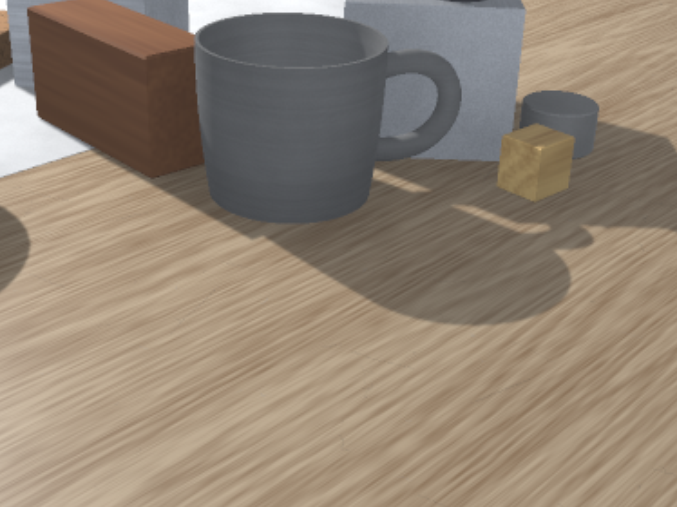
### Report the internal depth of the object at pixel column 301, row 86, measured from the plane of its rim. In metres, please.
0.06

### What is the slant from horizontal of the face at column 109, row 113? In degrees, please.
90

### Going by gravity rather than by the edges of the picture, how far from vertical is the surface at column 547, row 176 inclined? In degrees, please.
1

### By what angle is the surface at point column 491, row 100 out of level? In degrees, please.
90

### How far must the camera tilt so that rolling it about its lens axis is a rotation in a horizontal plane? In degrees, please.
63

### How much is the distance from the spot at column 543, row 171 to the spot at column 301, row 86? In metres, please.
0.11

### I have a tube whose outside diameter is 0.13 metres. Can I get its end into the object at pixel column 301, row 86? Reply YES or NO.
NO.

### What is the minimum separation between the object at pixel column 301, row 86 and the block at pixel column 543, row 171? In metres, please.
0.02

